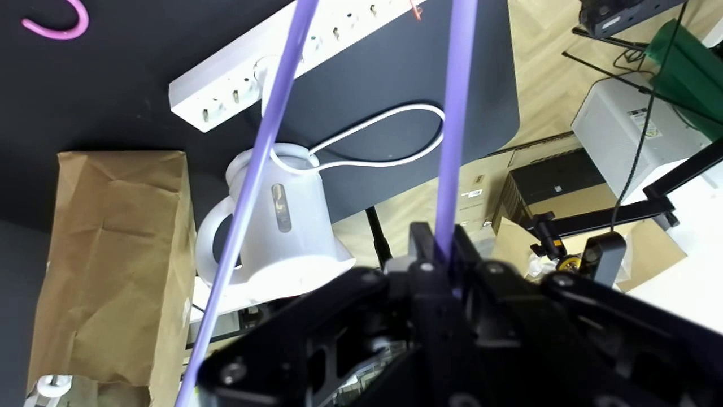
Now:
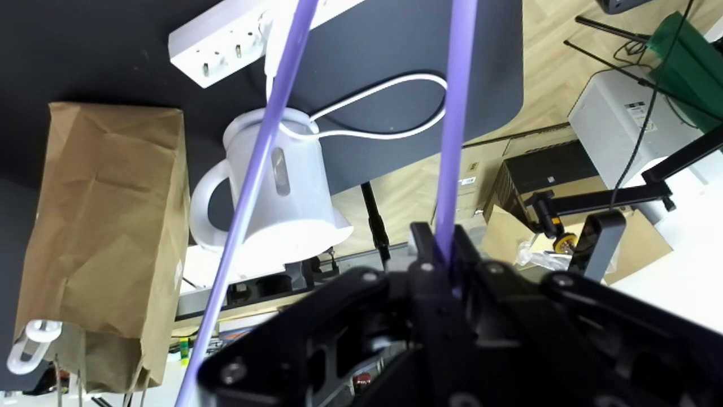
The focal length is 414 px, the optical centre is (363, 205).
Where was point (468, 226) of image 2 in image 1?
[477, 238]
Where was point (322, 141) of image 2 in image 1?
[323, 173]
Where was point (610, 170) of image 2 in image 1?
[617, 178]
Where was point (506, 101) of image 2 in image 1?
[501, 125]
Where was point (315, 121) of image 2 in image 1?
[315, 154]
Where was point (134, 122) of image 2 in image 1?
[138, 168]
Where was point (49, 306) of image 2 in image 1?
[59, 360]
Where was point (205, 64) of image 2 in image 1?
[205, 110]
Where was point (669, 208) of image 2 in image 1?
[672, 223]
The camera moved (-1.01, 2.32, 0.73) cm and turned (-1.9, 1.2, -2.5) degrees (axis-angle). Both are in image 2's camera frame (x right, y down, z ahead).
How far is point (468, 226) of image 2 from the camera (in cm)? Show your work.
Same point in image 1: (477, 238)
Lens distortion: small
With the camera's turn undone = (477, 238) rotated by (1.9, -1.2, 2.5) degrees = (466, 229)
Parallax in y = 229 - 226 = 3 px, too small to triangulate
Depth by eye ≈ 339.5 cm
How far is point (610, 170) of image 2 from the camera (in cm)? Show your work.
Same point in image 1: (617, 178)
Lens distortion: small
With the camera's turn undone = (617, 178) rotated by (1.9, -1.2, 2.5) degrees = (607, 175)
Parallax in y = 175 - 170 = 5 px, too small to triangulate
Depth by eye ≈ 202.5 cm
